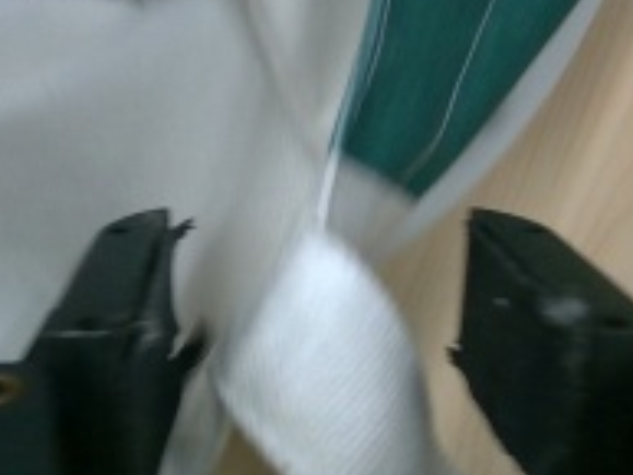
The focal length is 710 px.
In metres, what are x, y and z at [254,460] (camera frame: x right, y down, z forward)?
(-0.012, 0.043, 0.139)

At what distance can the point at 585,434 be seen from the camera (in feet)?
0.239

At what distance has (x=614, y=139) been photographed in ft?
0.556

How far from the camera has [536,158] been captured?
0.166 m

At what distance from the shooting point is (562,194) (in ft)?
0.536

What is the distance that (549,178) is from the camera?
16.5cm

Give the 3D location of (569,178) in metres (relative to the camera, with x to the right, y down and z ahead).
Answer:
(0.057, -0.013, 0.165)

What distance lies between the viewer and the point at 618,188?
165mm

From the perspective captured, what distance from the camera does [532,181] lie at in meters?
0.164

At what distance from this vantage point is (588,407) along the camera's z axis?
7.2 cm

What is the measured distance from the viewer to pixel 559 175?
16.5 cm

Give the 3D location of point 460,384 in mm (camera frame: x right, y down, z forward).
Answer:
(27, 28, 138)
